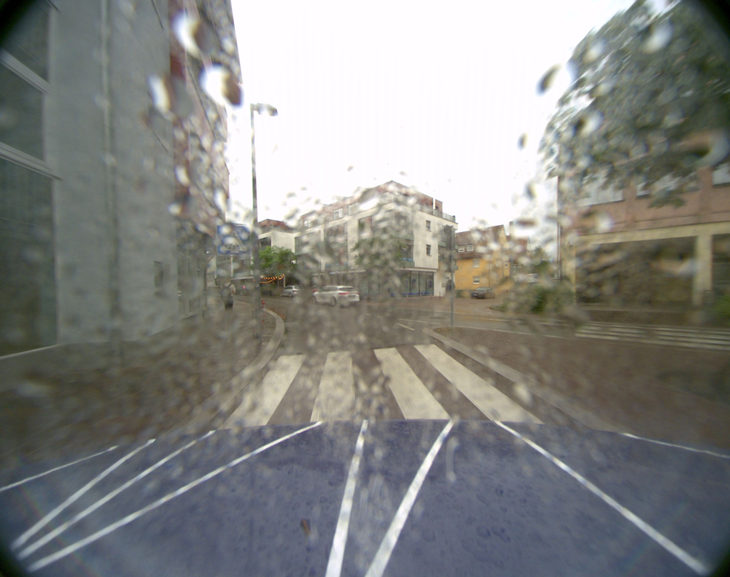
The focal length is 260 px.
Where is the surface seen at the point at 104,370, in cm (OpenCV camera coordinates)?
(-469, 142, 459)

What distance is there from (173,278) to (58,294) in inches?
96.1

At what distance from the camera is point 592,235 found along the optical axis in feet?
38.3

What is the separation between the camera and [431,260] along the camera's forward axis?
1224 inches

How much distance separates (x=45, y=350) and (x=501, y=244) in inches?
1912

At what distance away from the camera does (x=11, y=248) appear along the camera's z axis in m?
4.23

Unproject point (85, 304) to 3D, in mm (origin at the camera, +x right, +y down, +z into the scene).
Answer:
(-4946, 240, 4514)

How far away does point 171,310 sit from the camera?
6.66 metres

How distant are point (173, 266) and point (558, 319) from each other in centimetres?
1421

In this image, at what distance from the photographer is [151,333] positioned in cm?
543

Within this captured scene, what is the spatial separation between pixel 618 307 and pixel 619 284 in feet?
40.3

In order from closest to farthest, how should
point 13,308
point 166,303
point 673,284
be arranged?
point 13,308
point 166,303
point 673,284

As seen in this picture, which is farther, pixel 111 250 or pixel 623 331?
pixel 623 331

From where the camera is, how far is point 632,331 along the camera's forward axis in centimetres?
826

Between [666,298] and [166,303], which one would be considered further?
[666,298]

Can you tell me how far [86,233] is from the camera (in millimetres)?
4480

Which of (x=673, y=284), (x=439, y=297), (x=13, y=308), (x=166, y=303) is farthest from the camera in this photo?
(x=439, y=297)

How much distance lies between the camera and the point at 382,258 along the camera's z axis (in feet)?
74.1

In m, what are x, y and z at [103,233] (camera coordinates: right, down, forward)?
(-4.53, -0.99, 4.41)

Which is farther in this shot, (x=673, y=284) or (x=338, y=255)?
(x=338, y=255)

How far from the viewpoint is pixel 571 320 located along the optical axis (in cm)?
1058

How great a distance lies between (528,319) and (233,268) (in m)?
49.5

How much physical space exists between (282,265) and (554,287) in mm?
28836
